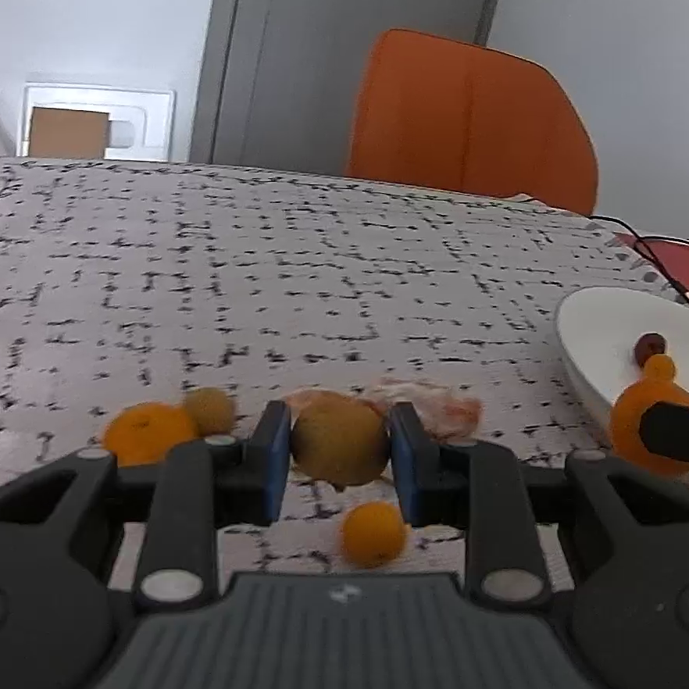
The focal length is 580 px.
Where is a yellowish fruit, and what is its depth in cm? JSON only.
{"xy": [338, 438], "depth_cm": 13.2}
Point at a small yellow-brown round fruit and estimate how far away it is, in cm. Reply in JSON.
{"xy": [373, 530], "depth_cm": 20.1}
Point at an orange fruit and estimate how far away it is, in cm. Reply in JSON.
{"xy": [147, 431], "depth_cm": 20.0}
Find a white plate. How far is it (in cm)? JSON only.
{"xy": [603, 325], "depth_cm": 37.4}
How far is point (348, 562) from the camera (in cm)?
20.5
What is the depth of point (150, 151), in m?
1.647
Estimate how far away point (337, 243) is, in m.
0.446
